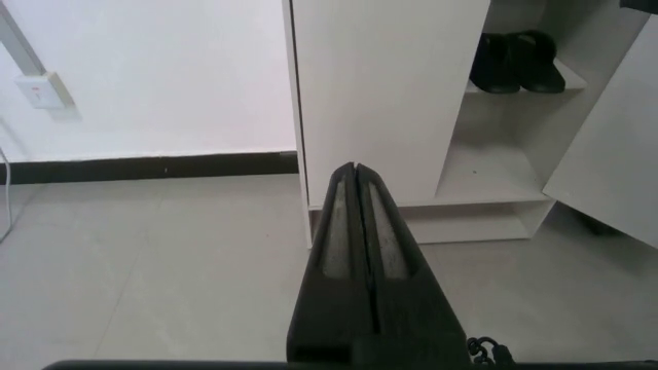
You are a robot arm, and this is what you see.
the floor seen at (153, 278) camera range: 606 millimeters
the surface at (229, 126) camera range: 714 millimeters
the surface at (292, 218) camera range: 699 millimeters
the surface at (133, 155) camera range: 748 millimeters
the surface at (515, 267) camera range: 611 millimeters
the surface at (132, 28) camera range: 578 millimeters
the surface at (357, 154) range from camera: 481 millimeters
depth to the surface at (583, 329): 529 millimeters
